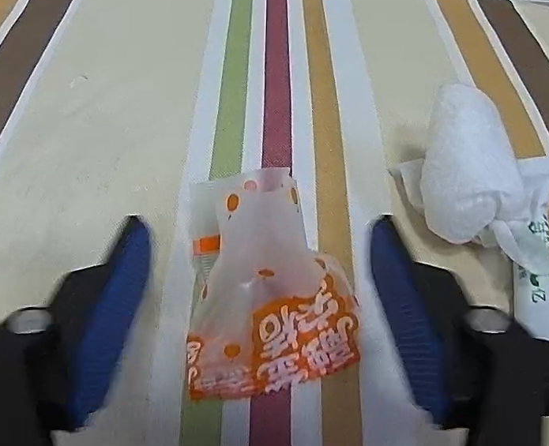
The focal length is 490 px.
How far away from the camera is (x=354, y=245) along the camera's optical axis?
0.579 feet

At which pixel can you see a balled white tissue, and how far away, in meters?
(471,174), 0.157 meters

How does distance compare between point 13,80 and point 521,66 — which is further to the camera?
point 521,66

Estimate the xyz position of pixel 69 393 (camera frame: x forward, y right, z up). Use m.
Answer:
(0.073, -0.033, -0.030)

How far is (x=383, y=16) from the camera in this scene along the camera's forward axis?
0.26m

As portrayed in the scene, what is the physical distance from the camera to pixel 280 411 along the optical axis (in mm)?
142

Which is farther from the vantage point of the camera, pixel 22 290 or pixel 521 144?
pixel 521 144

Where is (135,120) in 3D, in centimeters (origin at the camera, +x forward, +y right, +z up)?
(20.2, -6.0, 4.3)

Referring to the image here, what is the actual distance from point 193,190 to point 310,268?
0.211ft

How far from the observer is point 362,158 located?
7.86 inches

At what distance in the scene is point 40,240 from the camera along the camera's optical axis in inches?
6.55

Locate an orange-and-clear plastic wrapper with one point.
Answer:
[269,308]

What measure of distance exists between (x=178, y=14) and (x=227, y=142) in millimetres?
99

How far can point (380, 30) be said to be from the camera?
251mm

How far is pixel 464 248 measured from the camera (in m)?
0.18

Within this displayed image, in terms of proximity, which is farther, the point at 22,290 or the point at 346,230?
the point at 346,230

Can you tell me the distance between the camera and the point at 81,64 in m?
0.22

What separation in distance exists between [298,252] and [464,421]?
0.07 meters

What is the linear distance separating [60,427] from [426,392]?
0.211 feet
